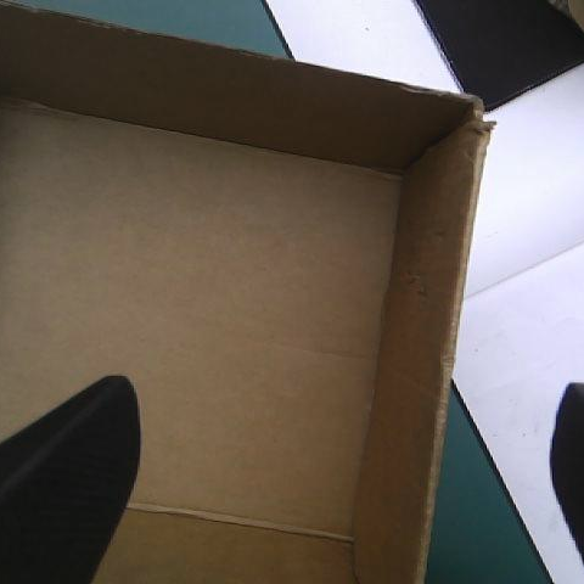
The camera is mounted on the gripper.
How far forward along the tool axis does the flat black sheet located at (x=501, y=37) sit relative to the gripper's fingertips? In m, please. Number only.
0.383
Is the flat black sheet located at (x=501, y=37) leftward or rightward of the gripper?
right
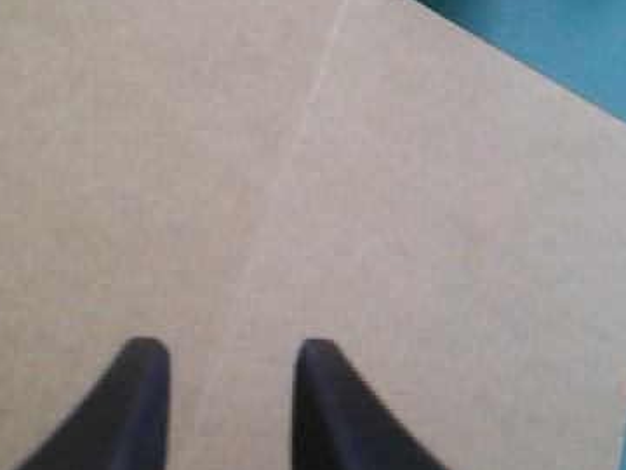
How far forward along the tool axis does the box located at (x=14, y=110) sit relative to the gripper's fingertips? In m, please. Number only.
0.154
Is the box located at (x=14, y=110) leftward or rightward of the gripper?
left
